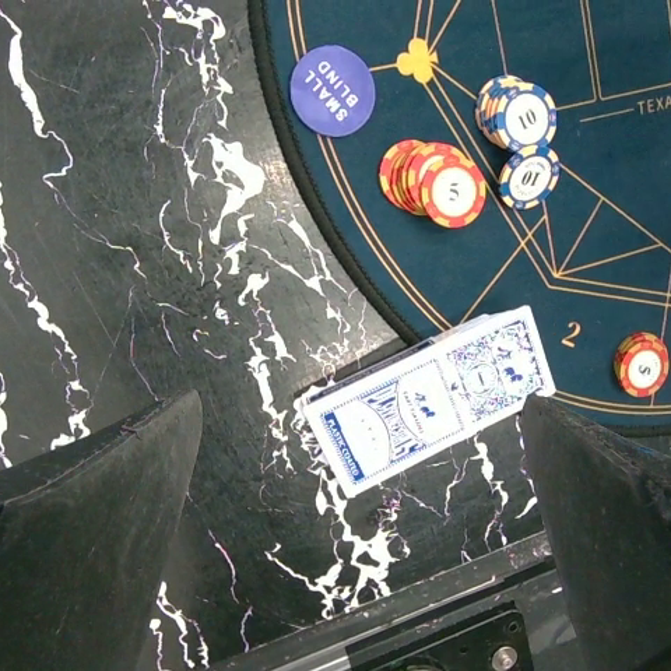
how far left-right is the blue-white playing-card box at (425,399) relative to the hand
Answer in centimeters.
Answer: 3.7 right
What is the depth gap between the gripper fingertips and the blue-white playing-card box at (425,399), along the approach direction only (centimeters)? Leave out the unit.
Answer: 10.4
